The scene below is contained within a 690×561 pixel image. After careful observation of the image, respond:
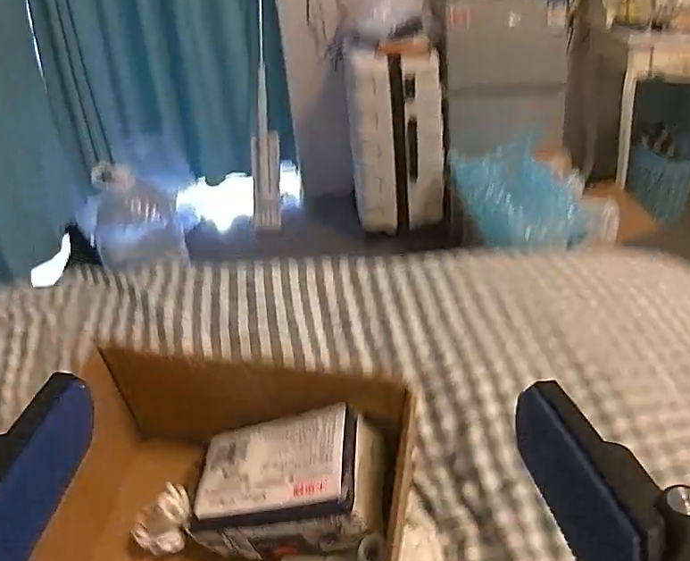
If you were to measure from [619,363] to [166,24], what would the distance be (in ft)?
6.392

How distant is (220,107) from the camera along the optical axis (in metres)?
2.007

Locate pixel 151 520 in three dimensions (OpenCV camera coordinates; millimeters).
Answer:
(-122, 158, 318)

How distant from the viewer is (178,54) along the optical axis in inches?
73.81

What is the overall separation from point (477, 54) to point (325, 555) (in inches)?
58.88

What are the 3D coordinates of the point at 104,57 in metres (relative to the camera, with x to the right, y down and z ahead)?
(-0.925, -0.850, 1.855)

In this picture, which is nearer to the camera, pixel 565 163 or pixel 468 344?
pixel 468 344

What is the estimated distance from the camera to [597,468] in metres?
0.087

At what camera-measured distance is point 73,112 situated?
1.920 m

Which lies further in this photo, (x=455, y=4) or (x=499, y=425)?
(x=455, y=4)

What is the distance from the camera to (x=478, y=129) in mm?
1611

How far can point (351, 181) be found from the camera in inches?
83.87

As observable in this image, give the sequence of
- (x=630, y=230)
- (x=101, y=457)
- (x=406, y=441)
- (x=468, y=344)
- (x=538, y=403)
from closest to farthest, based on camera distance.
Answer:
(x=538, y=403), (x=406, y=441), (x=101, y=457), (x=468, y=344), (x=630, y=230)

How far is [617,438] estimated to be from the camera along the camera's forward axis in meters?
0.361

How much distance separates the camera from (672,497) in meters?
0.077

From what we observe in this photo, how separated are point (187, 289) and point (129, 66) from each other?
1.708 m

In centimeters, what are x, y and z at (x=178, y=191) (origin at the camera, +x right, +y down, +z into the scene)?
(-65.2, -34.4, 207.6)

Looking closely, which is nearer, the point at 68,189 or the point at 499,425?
the point at 499,425

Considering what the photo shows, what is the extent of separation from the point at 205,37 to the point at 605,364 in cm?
187.3

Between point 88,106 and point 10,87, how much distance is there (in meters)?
0.407

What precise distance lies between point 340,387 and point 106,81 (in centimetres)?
200.8

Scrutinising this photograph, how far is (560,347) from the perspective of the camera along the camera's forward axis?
449 mm

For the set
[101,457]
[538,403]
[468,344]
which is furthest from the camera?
[468,344]
